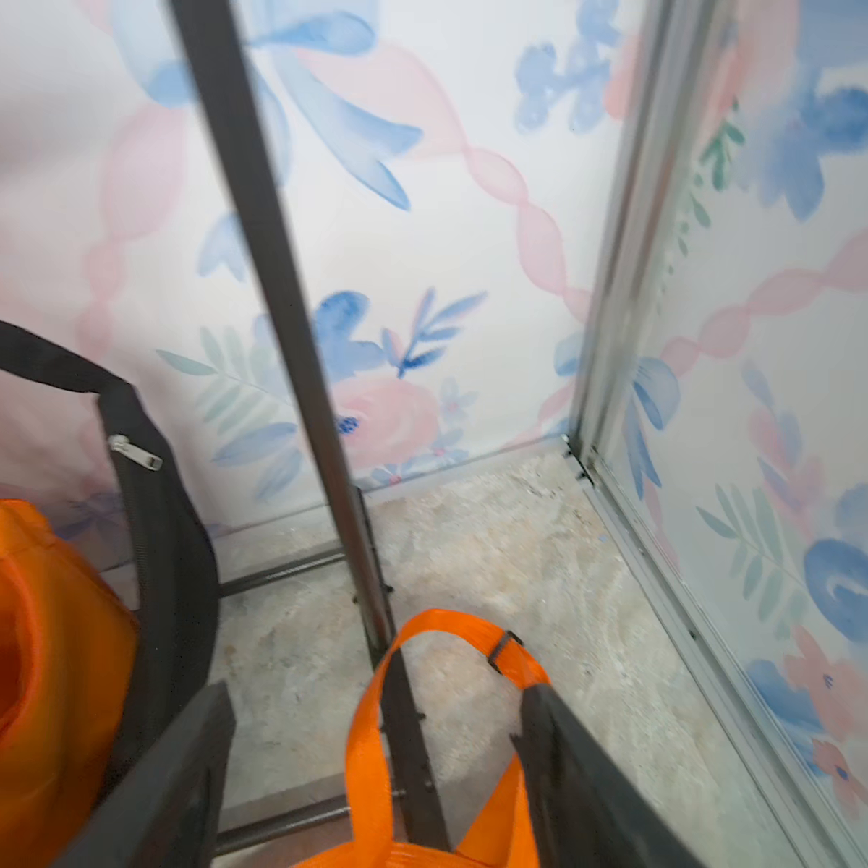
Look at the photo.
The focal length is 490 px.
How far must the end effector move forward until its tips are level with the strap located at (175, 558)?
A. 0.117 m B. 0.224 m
B. 0.224 m
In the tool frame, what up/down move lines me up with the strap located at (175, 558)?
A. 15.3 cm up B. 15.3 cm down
B. 15.3 cm down
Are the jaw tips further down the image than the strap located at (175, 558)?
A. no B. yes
B. yes
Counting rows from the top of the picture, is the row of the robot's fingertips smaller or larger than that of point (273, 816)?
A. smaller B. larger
A. smaller
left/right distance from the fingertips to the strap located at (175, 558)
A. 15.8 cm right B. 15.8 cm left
B. 15.8 cm left
